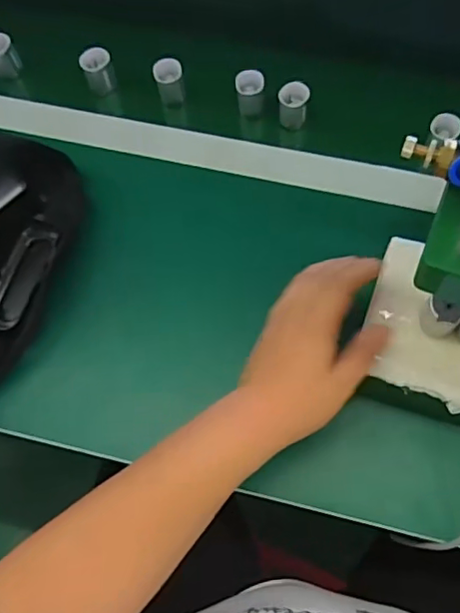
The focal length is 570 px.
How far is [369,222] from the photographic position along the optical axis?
1.954 ft

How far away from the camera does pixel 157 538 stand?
392 mm

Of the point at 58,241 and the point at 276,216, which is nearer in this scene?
the point at 58,241

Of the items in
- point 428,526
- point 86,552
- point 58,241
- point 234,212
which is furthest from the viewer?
point 234,212

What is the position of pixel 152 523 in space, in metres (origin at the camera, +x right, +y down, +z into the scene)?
(-0.054, 0.151, 0.393)

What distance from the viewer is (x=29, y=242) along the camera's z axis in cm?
54.4

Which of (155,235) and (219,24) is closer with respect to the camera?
(155,235)

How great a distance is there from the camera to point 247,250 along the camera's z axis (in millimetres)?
595

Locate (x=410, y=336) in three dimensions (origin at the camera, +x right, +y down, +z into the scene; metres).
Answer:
(0.143, 0.024, 0.441)

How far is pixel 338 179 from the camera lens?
23.80 inches

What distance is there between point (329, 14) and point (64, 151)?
42.8cm

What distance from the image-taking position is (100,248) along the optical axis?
548mm

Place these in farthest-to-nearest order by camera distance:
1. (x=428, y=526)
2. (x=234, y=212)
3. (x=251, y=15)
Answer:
1. (x=251, y=15)
2. (x=234, y=212)
3. (x=428, y=526)

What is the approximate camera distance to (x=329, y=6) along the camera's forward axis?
76.2 centimetres

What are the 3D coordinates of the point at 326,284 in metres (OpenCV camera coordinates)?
(0.070, -0.016, 0.410)

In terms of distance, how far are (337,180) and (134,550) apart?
0.413m

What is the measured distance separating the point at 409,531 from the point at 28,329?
36.0 cm

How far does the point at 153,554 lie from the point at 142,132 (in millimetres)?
422

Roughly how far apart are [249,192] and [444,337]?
0.829ft

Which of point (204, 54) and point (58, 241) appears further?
point (204, 54)

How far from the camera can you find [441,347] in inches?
17.20

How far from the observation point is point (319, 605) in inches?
15.17

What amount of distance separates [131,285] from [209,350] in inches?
4.09
